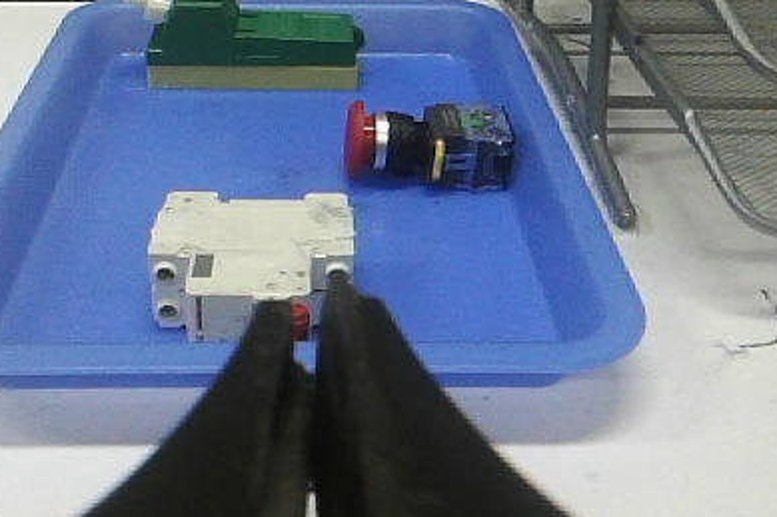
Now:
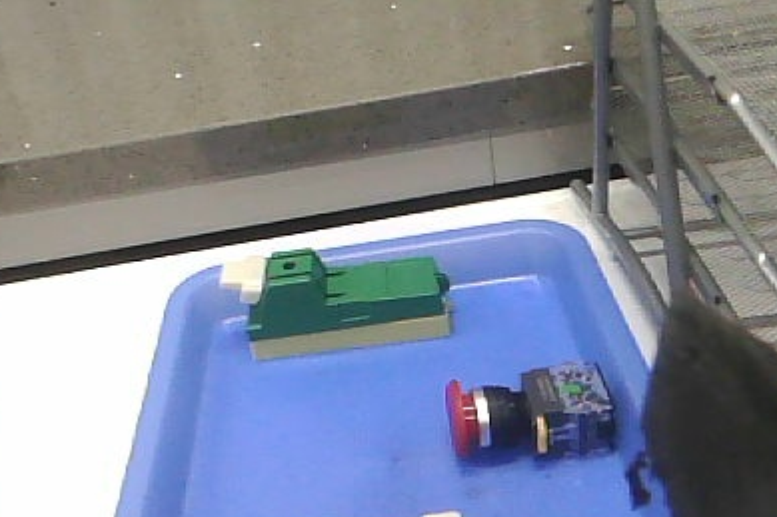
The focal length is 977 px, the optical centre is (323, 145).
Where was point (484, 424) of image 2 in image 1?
[381, 144]
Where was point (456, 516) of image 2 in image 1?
[342, 196]
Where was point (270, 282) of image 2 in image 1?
[178, 3]
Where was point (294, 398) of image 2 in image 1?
[186, 120]
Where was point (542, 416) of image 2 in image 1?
[441, 139]
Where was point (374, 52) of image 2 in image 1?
out of view
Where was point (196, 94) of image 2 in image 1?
out of view
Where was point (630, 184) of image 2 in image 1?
out of view
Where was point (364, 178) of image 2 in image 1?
out of view
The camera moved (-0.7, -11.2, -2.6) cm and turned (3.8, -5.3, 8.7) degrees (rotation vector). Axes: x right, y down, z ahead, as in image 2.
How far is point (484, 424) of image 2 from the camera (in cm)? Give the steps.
In image 1: (381, 144)
Lens distortion: small
With the camera's turn undone = (381, 144) rotated by (-3.8, 5.3, -8.7) degrees = (476, 193)
Disparity in y = 193 - 424 = -231 px
Pixels from centre = 193 - 145 = 48 px
Depth = (focal length * move down - pixels from centre * move ahead) / disparity = (977 * (-11.2) - 48 * (-2.6)) / (-231) = (-10942.4 - (-124.8)) / (-231) = -10817.6 / (-231) = 46.8 cm
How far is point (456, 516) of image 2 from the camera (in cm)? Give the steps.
In image 1: (342, 196)
Lens distortion: small
With the camera's turn undone = (342, 196) rotated by (-3.8, 5.3, -8.7) degrees = (445, 251)
Disparity in y = 251 - 516 = -265 px
Pixels from centre = 251 - 145 = 106 px
Depth = (focal length * move down - pixels from centre * move ahead) / disparity = (977 * (-11.2) - 106 * (-2.6)) / (-265) = (-10942.4 - (-275.6)) / (-265) = -10666.8 / (-265) = 40.3 cm
